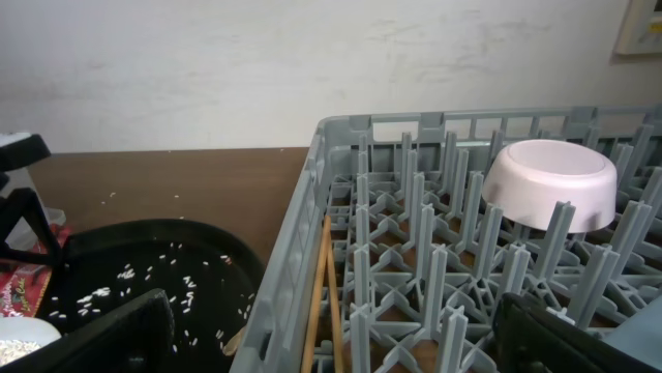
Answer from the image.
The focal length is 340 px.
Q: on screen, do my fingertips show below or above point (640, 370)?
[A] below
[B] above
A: [B]
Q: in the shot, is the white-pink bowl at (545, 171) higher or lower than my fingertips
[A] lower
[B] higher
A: [B]
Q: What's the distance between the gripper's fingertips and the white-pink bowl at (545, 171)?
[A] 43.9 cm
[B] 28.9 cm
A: [B]
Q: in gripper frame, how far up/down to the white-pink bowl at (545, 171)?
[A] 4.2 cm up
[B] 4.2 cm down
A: [B]
